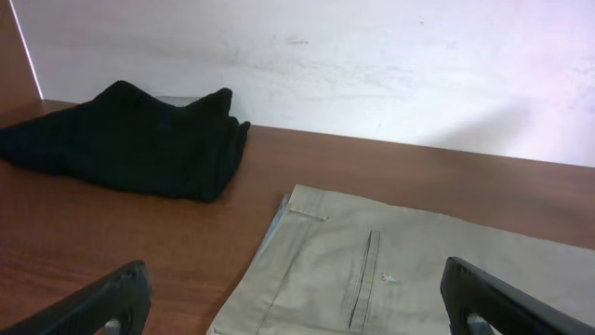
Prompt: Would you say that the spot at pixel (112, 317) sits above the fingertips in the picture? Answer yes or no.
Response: no

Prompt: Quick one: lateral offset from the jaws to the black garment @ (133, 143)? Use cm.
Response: 25.0 cm left

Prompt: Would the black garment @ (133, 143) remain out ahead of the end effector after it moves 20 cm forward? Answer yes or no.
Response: yes

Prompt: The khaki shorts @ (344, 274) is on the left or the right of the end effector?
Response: right

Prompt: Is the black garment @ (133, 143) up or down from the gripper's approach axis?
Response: down

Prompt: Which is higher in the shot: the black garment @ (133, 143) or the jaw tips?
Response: the black garment @ (133, 143)

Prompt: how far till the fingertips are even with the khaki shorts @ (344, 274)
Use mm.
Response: 164 mm

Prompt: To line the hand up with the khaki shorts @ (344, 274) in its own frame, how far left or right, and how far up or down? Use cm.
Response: 4.8 cm right / 16.7 cm down

